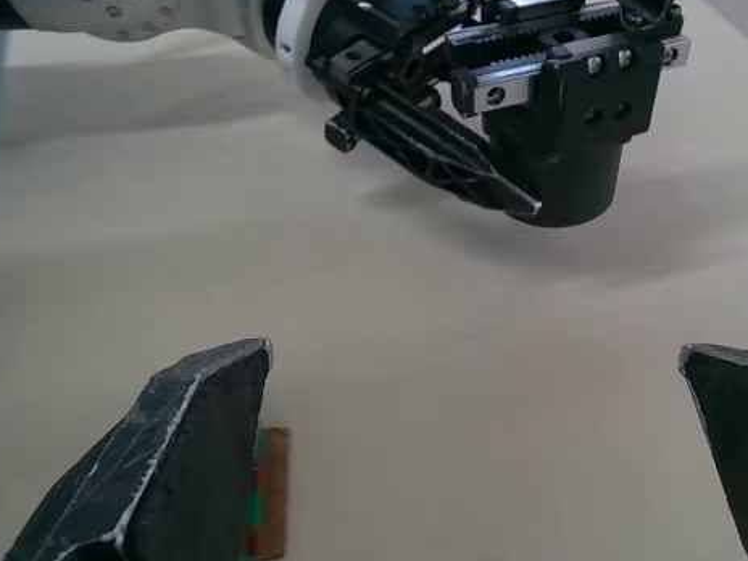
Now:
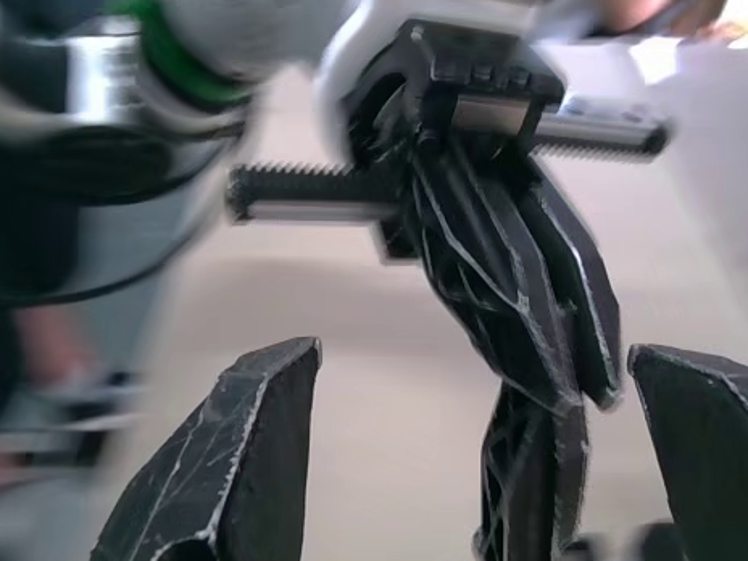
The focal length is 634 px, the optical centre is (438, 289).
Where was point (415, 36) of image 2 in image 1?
moved
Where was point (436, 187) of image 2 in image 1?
moved
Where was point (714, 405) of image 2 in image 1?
on the gripper
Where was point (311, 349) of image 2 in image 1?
on the gripper
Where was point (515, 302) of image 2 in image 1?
moved
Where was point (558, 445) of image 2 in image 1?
on the gripper
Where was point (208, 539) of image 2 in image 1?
on the gripper
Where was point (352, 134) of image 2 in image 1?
moved
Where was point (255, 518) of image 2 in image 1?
on the gripper
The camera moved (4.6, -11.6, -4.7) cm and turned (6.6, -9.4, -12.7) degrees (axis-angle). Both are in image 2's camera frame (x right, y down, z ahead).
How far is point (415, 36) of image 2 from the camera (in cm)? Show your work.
In image 1: it moved, so can't triangulate
Depth ≈ 14.3 cm
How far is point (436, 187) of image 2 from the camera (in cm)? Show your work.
In image 1: it moved, so can't triangulate
Depth ≈ 13.5 cm
